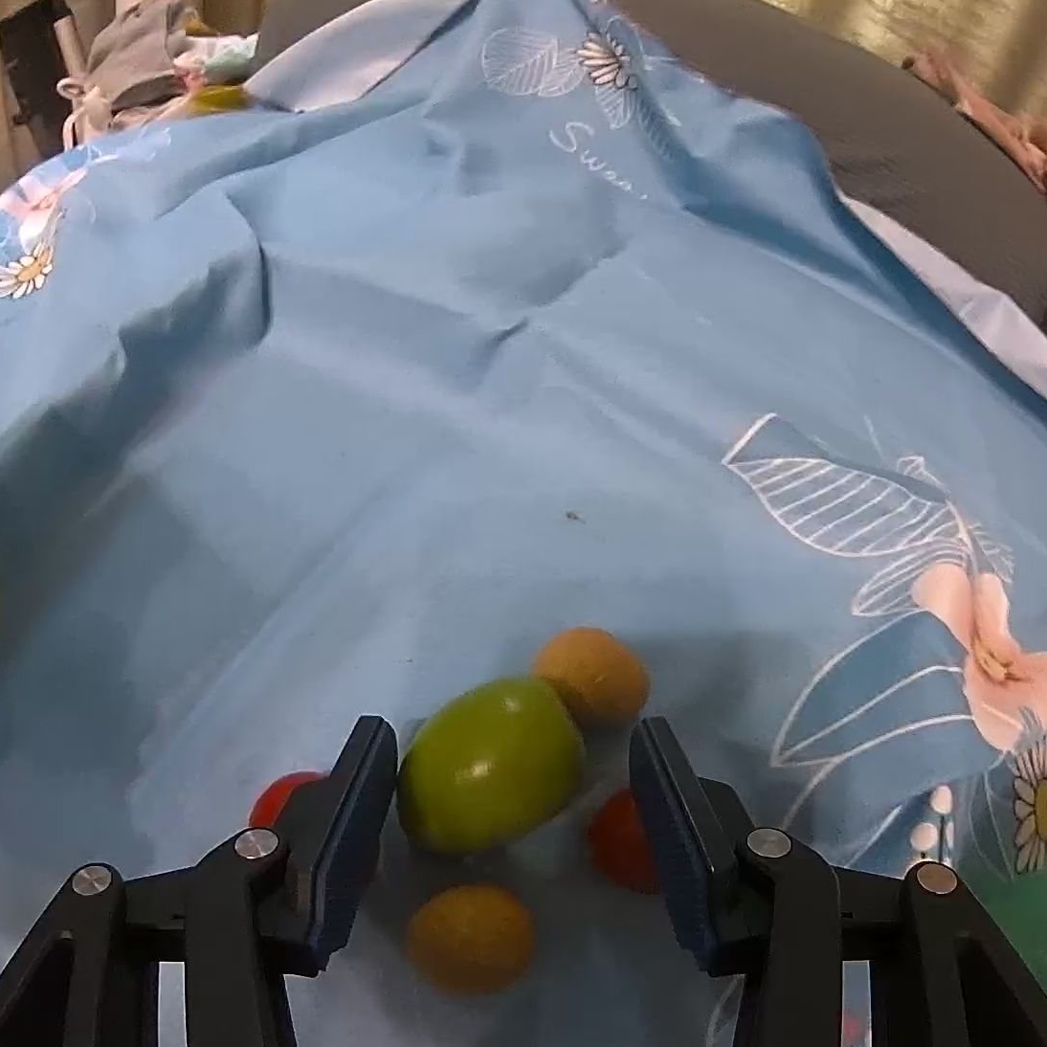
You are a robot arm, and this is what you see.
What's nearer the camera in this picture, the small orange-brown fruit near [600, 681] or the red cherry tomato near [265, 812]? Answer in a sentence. I'd say the red cherry tomato.
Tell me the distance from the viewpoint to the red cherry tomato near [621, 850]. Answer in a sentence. It's about 12.0 cm away.
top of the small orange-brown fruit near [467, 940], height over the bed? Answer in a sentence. It reaches 1.9 cm.
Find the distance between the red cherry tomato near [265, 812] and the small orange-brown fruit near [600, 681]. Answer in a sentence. It comes to 8.1 cm.
